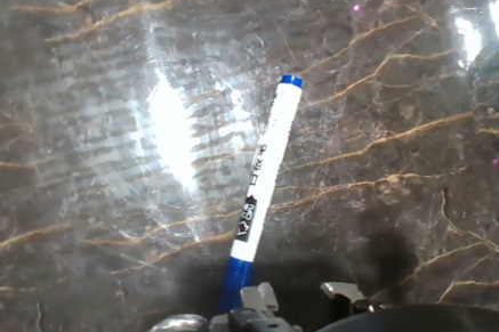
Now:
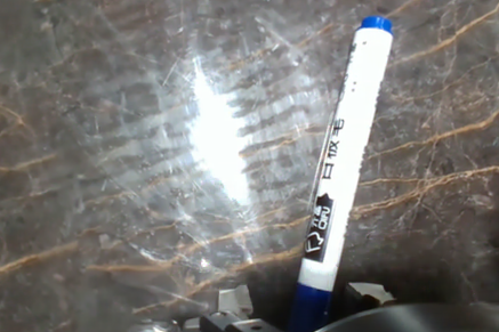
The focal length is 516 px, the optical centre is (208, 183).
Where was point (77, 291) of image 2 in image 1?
[69, 258]
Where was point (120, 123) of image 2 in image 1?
[107, 136]
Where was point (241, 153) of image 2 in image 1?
[194, 163]
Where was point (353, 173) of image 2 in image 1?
[271, 183]
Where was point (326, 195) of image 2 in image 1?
[251, 196]
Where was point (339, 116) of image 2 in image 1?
[263, 142]
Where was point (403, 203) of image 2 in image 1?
[304, 204]
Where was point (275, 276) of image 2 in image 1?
[214, 251]
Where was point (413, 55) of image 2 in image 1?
[317, 102]
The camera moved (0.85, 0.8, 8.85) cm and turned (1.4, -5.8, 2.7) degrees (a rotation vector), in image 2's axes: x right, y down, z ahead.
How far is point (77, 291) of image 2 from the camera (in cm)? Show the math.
Same point in image 1: (69, 258)
Lens distortion: small
With the camera's turn undone = (69, 258) rotated by (-1.4, 5.8, -2.7) degrees = (127, 274)
Shift in x = 127 - 77 = 50 px
Pixels from centre = 127 - 208 = -81 px
Depth = (focal length × move right - pixels from centre × move ahead) / shift = (516 × 0.85 - (-81) × 8.85) / 50 = (438.6 - (-716.85)) / 50 = 1155.45 / 50 = 23.1 cm
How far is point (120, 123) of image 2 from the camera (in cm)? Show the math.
Same point in image 1: (107, 136)
Lens distortion: small
With the camera's turn undone = (107, 136) rotated by (-1.4, 5.8, -2.7) degrees = (159, 153)
Shift in x = 159 - 120 = 39 px
Pixels from centre = 159 - 208 = -49 px
Depth = (focal length × move right - pixels from centre × move ahead) / shift = (516 × 0.85 - (-49) × 8.85) / 39 = (438.6 - (-433.65)) / 39 = 872.25 / 39 = 22.4 cm
